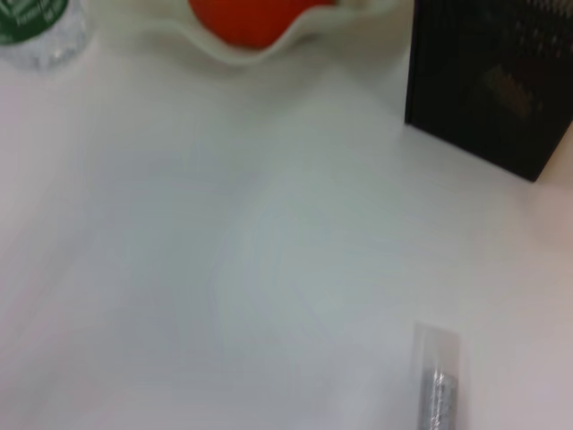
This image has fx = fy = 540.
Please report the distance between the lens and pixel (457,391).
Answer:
Close to 0.234 m.
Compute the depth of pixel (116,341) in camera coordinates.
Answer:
0.265 m or so.
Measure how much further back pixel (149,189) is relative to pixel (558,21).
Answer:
Close to 0.119 m.
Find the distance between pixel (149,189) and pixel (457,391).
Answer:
Around 0.184 m, point to point.
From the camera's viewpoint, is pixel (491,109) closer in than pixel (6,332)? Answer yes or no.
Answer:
yes
